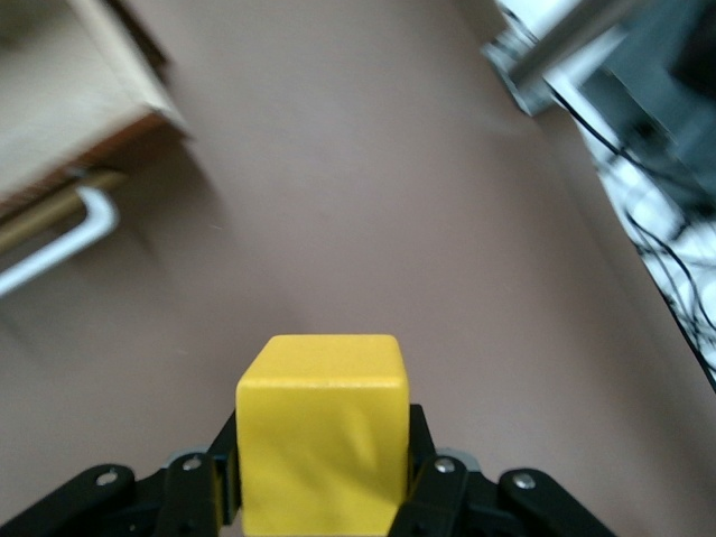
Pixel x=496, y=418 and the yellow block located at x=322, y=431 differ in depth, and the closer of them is the yellow block located at x=322, y=431.
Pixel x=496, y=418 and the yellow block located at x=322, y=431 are 44.9 cm apart.
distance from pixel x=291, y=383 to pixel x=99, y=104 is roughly 37.1 cm
